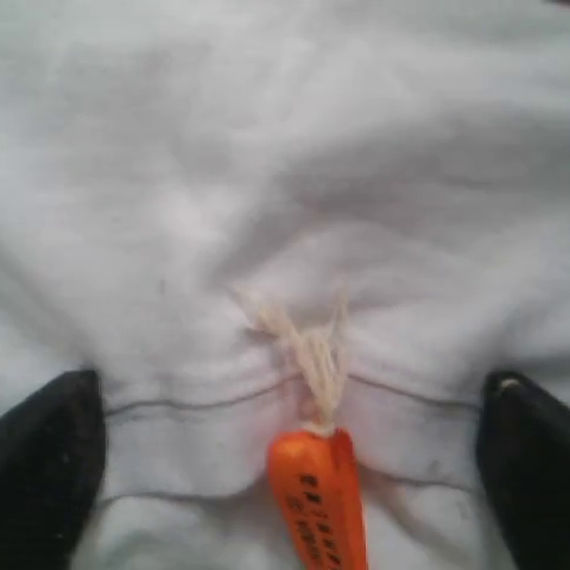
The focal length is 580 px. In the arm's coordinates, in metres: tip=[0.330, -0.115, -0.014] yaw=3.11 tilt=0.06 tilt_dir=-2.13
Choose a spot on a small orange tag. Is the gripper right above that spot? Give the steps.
Small orange tag: pixel (311, 468)
Where the gripper would land: (298, 414)
Error right in the picture: about 0.001 m
Error up in the picture: about 0.002 m
Picture right, in the arm's axes = (cos(yaw), sin(yaw)) = (cos(3.11), sin(3.11)) = (-1.000, 0.032)
Picture up, in the arm's axes = (-sin(yaw), cos(yaw)) = (-0.032, -1.000)
Move = error right * picture right + error up * picture up = 0.001 * (-1.000, 0.032) + 0.002 * (-0.032, -1.000) = (-0.001, -0.002) m
Goal = tip + move = (0.330, -0.115) + (-0.001, -0.002) = (0.329, -0.117) m
Length of the move = sqrt((-0.001)^2 + (-0.002)^2) = 0.002 m
Lined up (within 0.02 m)? 0.002 < 0.02, so yes
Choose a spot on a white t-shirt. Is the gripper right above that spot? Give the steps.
White t-shirt: pixel (456, 160)
Where the gripper would land: (298, 414)
Error right in the picture: about 0.028 m
Error up in the picture: about 0.051 m
Picture right, in the arm's axes = (cos(yaw), sin(yaw)) = (cos(3.11), sin(3.11)) = (-1.000, 0.032)
Picture up, in the arm's axes = (-sin(yaw), cos(yaw)) = (-0.032, -1.000)
Move = error right * picture right + error up * picture up = 0.028 * (-1.000, 0.032) + 0.051 * (-0.032, -1.000) = (-0.030, -0.050) m
Goal = tip + move = (0.330, -0.115) + (-0.030, -0.050) = (0.300, -0.165) m
Length of the move = sqrt((-0.030)^2 + (-0.050)^2) = 0.058 m
Lined up (within 0.02 m)? 0.058 >= 0.02, so no
